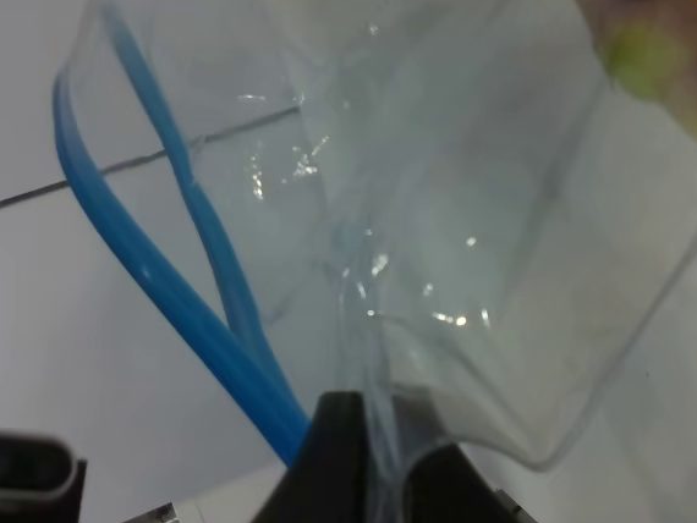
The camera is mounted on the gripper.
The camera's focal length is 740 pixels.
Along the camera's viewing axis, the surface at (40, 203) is 45.0 centimeters out.
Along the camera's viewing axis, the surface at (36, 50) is 43.0 centimeters out.
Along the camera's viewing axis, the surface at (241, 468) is 48.9 centimeters out.
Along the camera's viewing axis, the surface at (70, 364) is 46.8 centimeters out.
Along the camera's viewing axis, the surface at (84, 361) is 47.0 centimeters out.
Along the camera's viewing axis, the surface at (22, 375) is 46.3 centimeters out.
